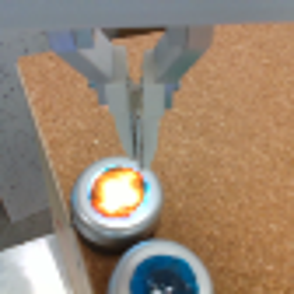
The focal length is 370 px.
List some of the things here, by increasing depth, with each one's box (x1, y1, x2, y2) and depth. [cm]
- silver round tin: [108, 238, 214, 294]; 23.7 cm
- silver round tin: [70, 158, 161, 248]; 25.8 cm

